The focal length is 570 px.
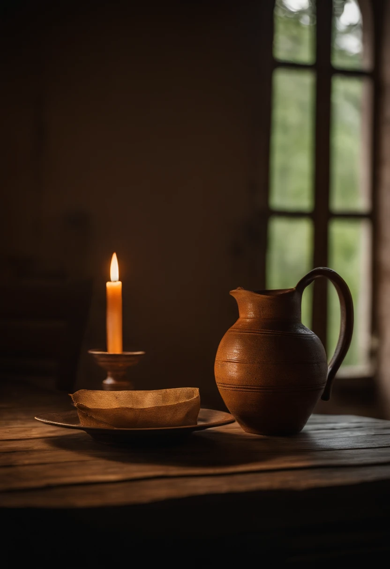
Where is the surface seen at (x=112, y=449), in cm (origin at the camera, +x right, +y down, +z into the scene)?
(-10, 21, 72)

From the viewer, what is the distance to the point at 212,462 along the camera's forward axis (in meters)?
0.65

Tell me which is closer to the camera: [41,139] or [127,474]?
[127,474]

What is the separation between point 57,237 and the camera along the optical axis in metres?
2.16

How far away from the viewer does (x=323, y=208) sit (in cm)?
257

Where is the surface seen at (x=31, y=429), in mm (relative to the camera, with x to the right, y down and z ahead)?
(-251, 223, 870)

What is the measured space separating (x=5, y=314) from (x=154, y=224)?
28.3 inches

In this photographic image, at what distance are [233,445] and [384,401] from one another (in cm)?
199

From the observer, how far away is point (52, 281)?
2152mm

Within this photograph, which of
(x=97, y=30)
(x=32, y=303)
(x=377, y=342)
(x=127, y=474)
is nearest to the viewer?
(x=127, y=474)

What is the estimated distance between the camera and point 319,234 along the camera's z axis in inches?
101

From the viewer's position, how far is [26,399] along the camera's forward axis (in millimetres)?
1197

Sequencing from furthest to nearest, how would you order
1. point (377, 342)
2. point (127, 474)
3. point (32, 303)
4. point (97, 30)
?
point (377, 342) → point (97, 30) → point (32, 303) → point (127, 474)

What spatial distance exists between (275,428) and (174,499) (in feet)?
1.05

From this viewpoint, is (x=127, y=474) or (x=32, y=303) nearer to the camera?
(x=127, y=474)

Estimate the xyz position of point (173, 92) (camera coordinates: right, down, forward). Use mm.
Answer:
(-87, -786, 2314)

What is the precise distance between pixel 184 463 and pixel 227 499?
4.3 inches

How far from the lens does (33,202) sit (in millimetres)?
2145

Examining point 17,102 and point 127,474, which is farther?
point 17,102

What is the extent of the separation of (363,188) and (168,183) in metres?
0.97

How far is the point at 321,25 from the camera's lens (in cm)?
256

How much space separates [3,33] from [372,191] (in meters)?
1.71

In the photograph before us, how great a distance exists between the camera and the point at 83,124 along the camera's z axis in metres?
2.22
